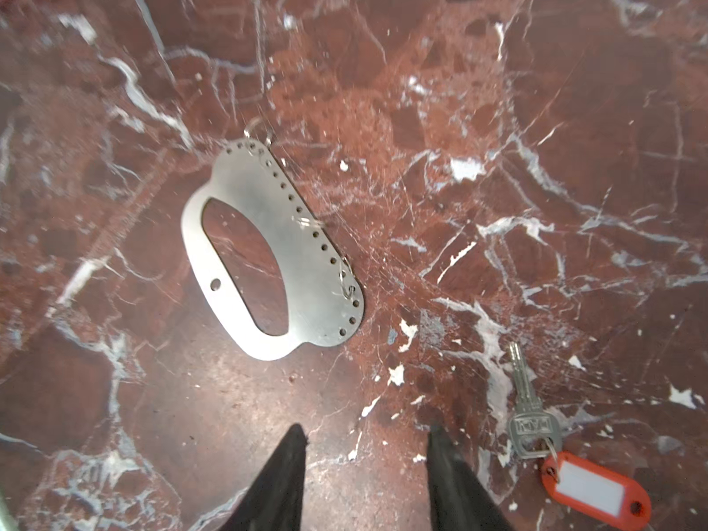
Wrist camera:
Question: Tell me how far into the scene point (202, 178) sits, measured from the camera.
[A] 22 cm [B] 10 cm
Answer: A

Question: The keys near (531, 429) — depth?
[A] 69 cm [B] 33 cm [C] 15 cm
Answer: C

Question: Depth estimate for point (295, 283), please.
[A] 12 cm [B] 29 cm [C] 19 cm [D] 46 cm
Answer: C

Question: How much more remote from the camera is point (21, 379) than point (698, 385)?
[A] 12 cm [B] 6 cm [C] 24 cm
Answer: B

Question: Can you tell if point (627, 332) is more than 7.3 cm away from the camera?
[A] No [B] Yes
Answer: B

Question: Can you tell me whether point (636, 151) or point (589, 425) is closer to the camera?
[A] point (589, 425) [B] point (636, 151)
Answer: A

